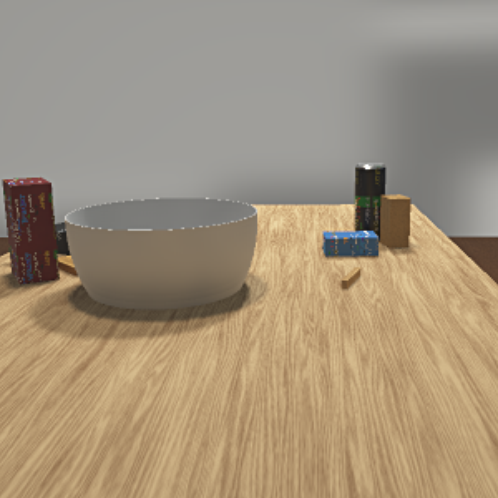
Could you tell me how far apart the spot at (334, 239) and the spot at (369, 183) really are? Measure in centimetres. 14
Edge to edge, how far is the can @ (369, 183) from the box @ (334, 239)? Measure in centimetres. 5
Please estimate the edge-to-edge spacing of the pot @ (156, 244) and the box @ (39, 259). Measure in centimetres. 4
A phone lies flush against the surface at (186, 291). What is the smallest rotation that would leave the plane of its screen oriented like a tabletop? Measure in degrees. 69
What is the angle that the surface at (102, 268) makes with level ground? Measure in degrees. 79
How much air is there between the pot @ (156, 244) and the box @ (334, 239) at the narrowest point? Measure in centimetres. 16
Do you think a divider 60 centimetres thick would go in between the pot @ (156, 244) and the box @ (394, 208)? No.
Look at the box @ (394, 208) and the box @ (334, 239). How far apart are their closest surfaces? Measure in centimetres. 3
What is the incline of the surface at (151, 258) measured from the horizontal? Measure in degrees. 84
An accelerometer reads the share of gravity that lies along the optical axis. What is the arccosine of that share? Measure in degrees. 77
